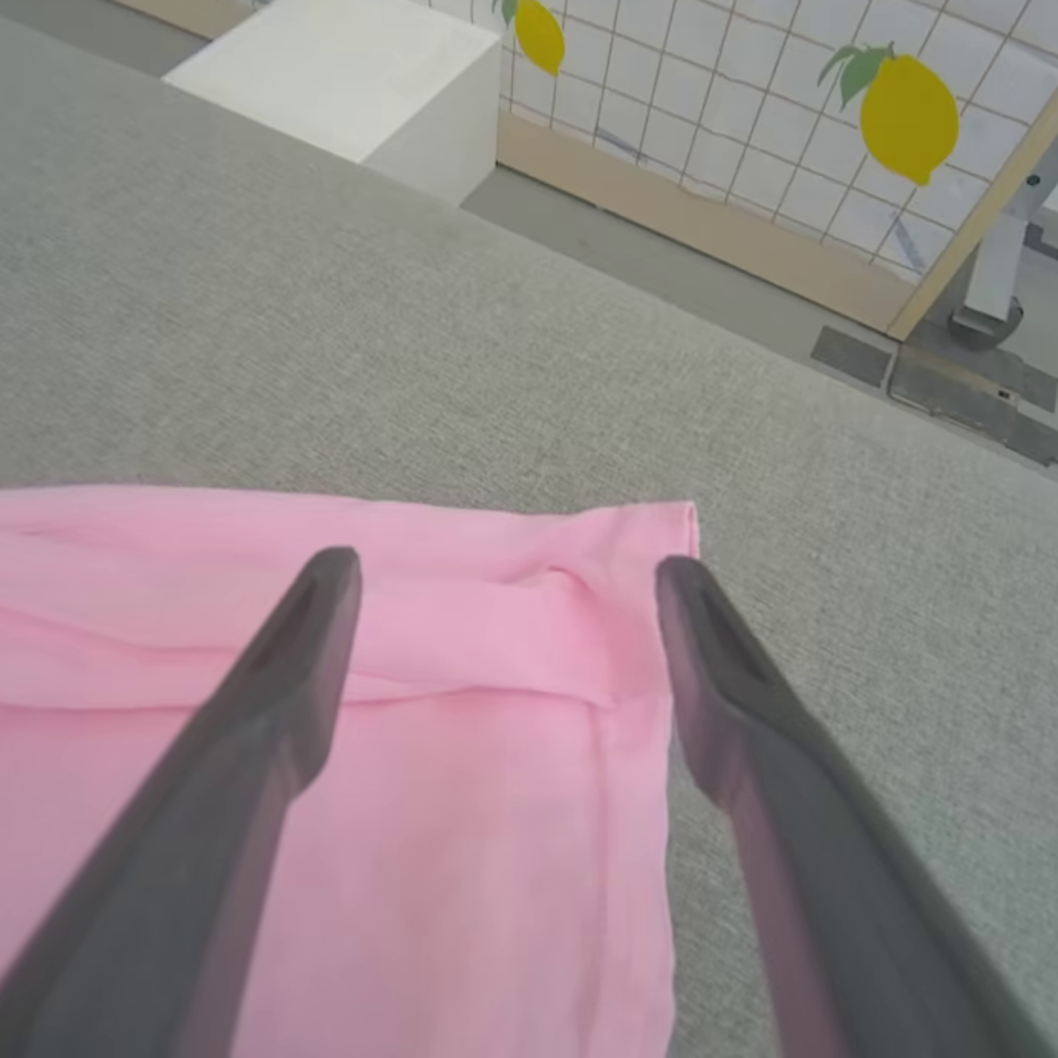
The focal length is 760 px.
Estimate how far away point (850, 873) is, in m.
0.06
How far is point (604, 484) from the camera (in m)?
0.23
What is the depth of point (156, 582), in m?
0.18
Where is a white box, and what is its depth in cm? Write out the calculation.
Position in the image: (359, 62)
Endpoints: (246, 21), (496, 129)
Apparent span = √((496 − 246)² + (129 − 21)²) = 272 px
Actual span ≈ 26.4 cm
Distance from the camera = focal length × actual span / apparent span = 760 × 26.4 / 272 = 73.8 cm
